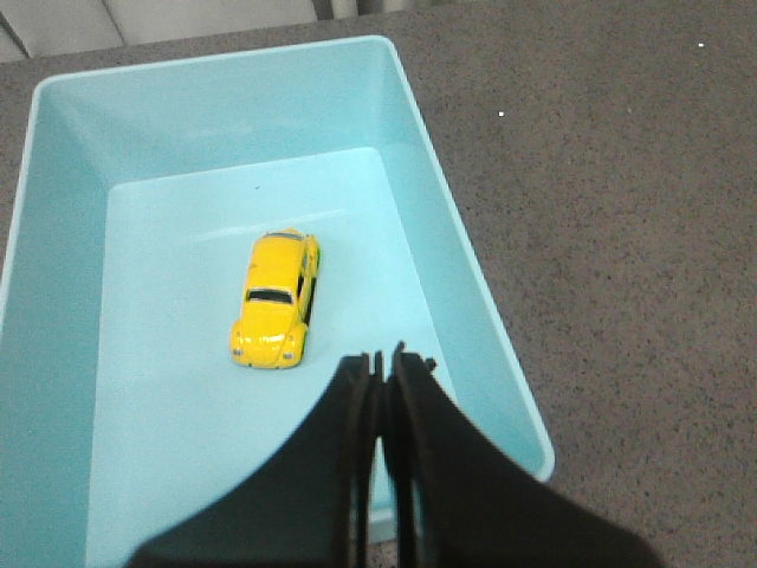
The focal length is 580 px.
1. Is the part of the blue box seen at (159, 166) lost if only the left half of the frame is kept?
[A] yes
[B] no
[B] no
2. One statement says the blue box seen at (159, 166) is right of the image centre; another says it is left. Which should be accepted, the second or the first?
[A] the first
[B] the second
[B] the second
